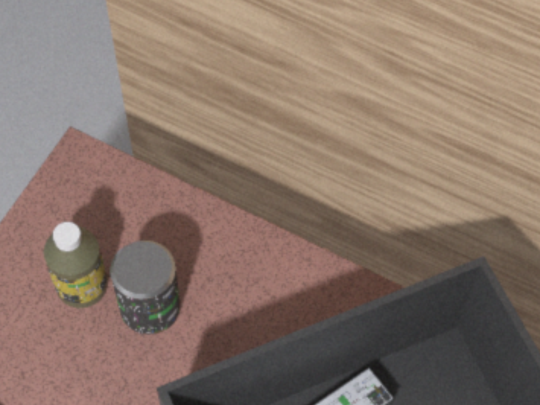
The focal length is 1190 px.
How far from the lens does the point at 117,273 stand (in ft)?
4.40

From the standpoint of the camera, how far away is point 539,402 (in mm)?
1261

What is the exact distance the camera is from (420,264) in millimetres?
1675

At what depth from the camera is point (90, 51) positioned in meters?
2.54

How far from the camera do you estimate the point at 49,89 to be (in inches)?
98.18

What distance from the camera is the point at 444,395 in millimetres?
1386

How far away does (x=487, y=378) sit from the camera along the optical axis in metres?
1.39

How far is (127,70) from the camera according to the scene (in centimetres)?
165.2

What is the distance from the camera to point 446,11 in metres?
1.23
